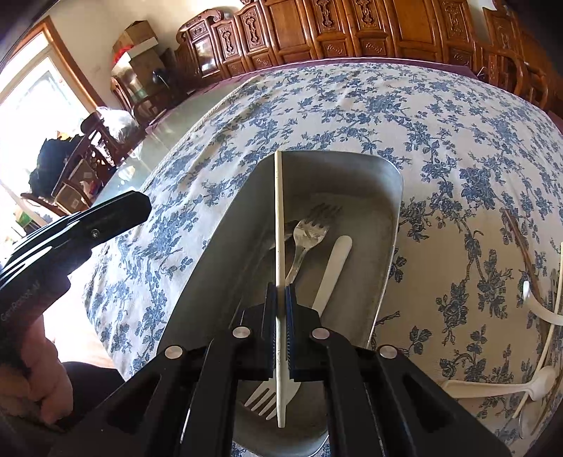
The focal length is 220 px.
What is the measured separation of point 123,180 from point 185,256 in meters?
0.461

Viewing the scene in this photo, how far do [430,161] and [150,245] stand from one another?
0.370 metres

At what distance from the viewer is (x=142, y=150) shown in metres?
0.564

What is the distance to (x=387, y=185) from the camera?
0.153 meters

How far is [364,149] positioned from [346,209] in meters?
0.096

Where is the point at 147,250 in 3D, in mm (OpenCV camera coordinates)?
(-182, 18, 257)

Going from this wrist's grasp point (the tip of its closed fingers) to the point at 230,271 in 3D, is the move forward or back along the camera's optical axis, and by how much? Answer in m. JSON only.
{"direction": "forward", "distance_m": 0.042}

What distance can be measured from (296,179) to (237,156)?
148mm

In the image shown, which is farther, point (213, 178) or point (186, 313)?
point (213, 178)

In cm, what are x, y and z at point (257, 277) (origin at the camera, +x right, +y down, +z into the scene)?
(-1.9, 3.4, 18.5)

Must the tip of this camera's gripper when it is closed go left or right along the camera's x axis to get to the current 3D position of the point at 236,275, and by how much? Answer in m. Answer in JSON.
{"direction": "left", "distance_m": 0.038}

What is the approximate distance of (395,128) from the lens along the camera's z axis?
233 millimetres

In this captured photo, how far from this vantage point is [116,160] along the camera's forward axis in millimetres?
1130

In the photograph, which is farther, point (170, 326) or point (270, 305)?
point (170, 326)

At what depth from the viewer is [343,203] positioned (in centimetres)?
19.4

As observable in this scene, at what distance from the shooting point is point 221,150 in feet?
1.099

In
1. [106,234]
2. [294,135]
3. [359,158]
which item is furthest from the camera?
[294,135]

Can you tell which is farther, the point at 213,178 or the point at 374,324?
the point at 213,178

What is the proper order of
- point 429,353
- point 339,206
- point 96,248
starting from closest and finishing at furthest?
point 429,353
point 339,206
point 96,248

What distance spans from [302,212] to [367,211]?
6.2 centimetres

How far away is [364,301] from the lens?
146 mm

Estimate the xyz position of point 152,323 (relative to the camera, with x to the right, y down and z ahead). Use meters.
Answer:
(-0.141, 0.096, 0.196)

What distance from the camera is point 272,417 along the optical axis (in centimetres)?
11.3

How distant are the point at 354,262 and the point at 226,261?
0.331 ft

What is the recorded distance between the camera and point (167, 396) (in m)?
0.046

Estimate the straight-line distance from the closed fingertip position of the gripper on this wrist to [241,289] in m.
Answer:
0.063

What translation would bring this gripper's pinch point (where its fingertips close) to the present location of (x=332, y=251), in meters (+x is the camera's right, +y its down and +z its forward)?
(0.040, -0.026, 0.036)
